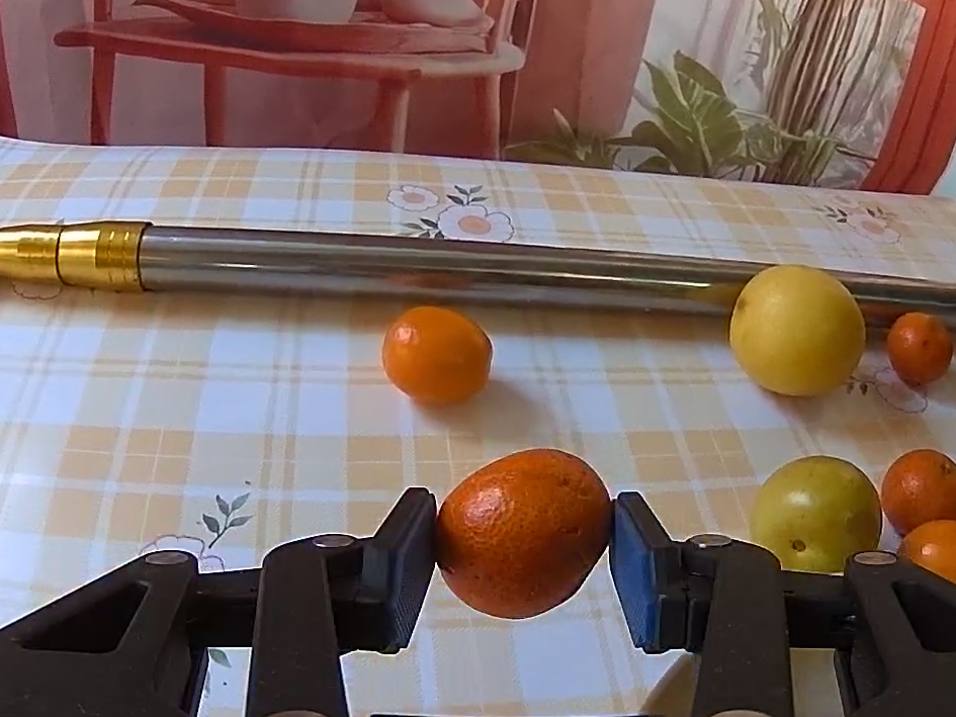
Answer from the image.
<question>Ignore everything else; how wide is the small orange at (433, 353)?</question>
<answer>About 4.0 cm</answer>
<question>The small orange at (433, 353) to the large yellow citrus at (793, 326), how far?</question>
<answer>About 14.2 cm</answer>
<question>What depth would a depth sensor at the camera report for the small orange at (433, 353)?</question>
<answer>About 26.9 cm</answer>
